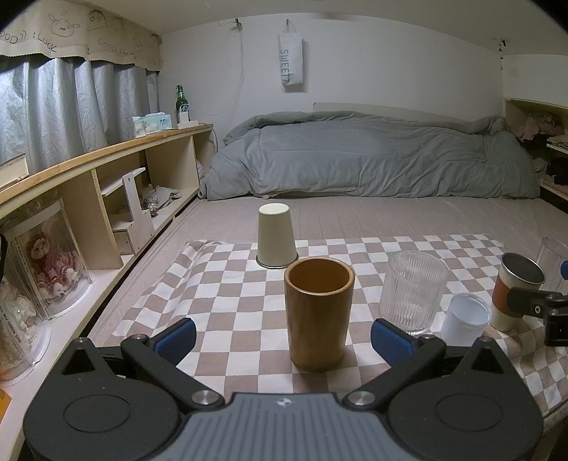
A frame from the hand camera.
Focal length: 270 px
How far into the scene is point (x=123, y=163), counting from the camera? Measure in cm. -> about 85.9 cm
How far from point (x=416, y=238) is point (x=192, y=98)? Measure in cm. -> about 134.8 cm
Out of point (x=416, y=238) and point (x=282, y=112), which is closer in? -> point (x=416, y=238)
